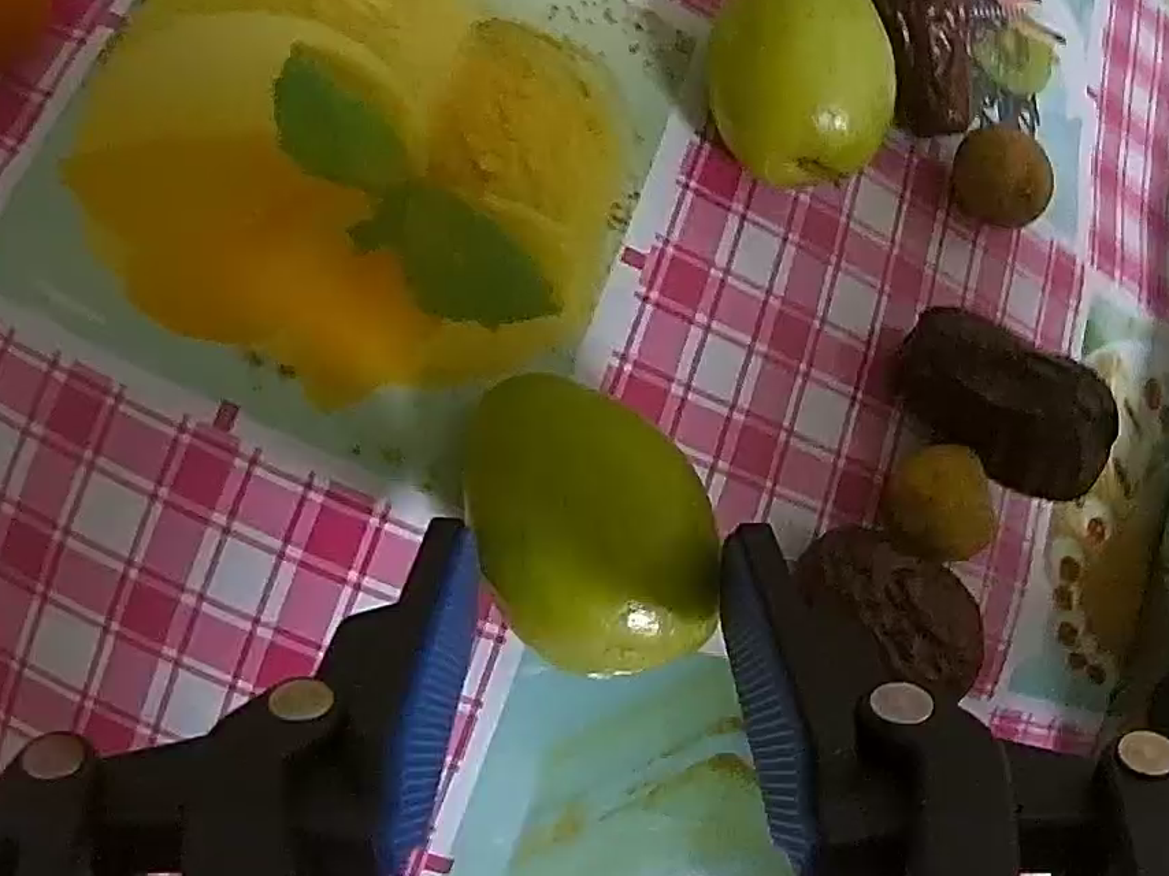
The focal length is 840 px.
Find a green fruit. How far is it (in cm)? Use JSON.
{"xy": [593, 520], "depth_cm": 11.6}
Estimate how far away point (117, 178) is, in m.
0.136
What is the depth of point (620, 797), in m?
0.142
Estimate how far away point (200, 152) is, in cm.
14.2
